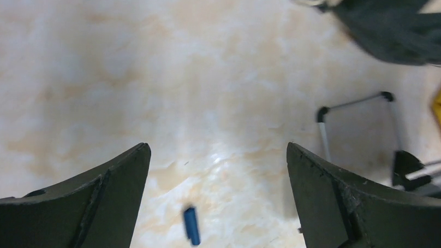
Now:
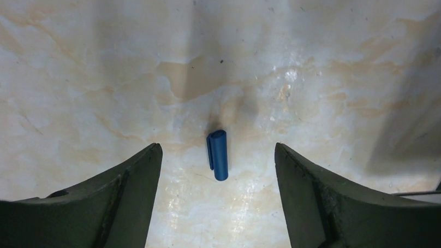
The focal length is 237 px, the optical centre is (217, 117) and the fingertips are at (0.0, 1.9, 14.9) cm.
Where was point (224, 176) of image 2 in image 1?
[197, 241]
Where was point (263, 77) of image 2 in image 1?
[211, 168]
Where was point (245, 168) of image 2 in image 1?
[210, 233]
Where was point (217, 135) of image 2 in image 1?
[189, 211]
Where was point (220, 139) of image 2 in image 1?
[191, 213]
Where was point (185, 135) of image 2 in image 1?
[167, 216]
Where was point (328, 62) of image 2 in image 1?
[242, 154]
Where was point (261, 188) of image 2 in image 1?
out of view
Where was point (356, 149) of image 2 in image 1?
[274, 202]
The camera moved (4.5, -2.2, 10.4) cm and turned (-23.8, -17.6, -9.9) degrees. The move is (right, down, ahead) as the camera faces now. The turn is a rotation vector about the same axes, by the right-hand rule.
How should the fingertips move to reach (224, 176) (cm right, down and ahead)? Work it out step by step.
Match in image 1: (197, 241)
Lens distortion: small
Corrected for the turn = (197, 241) rotated by (23.8, 17.6, 9.9) degrees = (258, 135)
Parallax in y = 135 - 176 = -41 px
Pixels from centre = 135 - 117 = 18 px
Depth = (focal length · move down - pixels from centre · move ahead) / parallax = (237 · (-2.2) - 18 · 10.4) / (-41) = (-521.4 - 187.2) / (-41) = -708.6 / (-41) = 17.3 cm
Right of the camera = (x - centre x) · depth / focal length = (224 - 217) · 17.3 / 237 = 0.5 cm
Down from the camera = (y - centre y) · depth / focal length = (176 - 117) · 17.3 / 237 = 4.3 cm
From the fingertips = (right, down, depth) - fingertips = (0.5, 4.3, 17.3) - (0.0, 1.9, 14.9) = (0.5, 2.4, 2.4) cm
If I closed now, would that point be between the fingertips? no
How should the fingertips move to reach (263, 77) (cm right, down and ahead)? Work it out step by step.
Match in image 1: (211, 168)
Lens distortion: small
Corrected for the turn = (211, 168) rotated by (23.8, 17.6, 9.9) degrees = (286, 73)
Parallax in x = 286 - 263 = 23 px
Pixels from centre = 286 - 217 = 69 px
Depth = (focal length · move right - pixels from centre · move ahead) / parallax = (237 · 4.5 - 69 · 10.4) / 23 = (1066.5 - 717.6) / 23 = 348.9 / 23 = 15.2 cm
Right of the camera = (x - centre x) · depth / focal length = (263 - 217) · 15.2 / 237 = 3.0 cm
Down from the camera = (y - centre y) · depth / focal length = (77 - 117) · 15.2 / 237 = -2.6 cm
From the fingertips = (right, down, depth) - fingertips = (3.0, -2.6, 15.2) - (0.0, 1.9, 14.9) = (3.0, -4.5, 0.3) cm
If I closed now, would that point be between the fingertips? no
